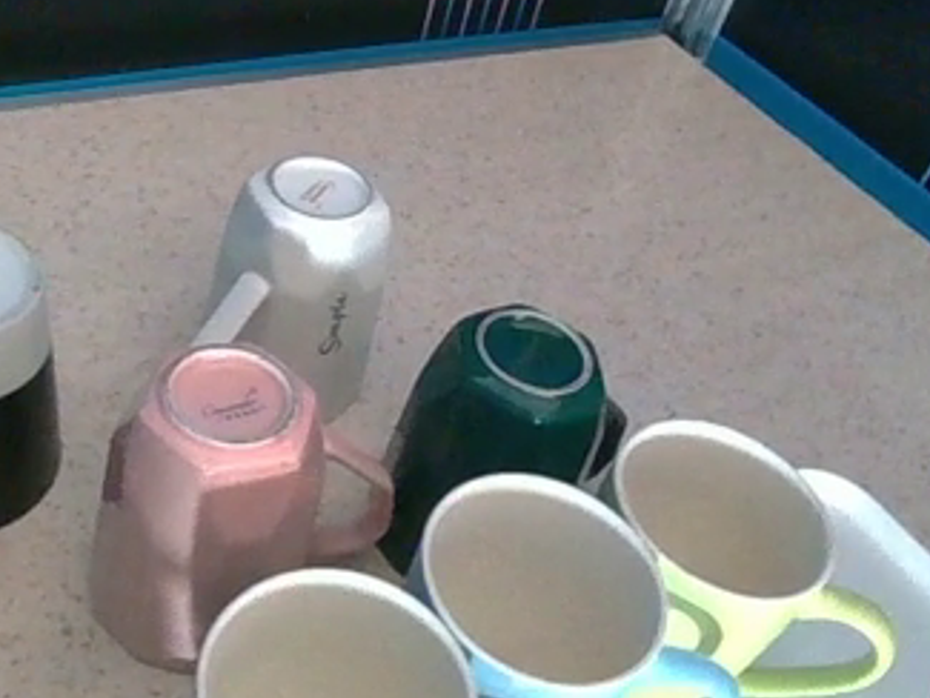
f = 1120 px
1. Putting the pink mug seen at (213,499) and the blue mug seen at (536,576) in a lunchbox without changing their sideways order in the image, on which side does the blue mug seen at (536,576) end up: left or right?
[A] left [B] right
[B] right
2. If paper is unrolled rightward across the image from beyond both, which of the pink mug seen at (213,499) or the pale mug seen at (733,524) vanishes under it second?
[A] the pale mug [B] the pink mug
[A] the pale mug
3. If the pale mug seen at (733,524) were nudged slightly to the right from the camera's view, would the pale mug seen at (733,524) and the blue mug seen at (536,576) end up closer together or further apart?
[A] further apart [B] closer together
[A] further apart
